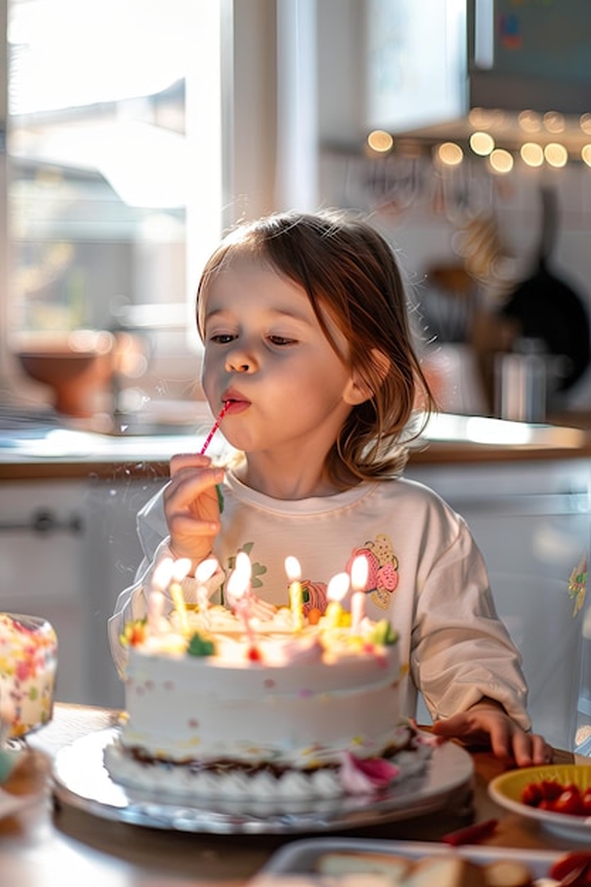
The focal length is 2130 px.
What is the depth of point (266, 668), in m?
1.58
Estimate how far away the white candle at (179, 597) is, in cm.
170.9
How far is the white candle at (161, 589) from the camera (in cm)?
163.6
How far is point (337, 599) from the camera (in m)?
1.70
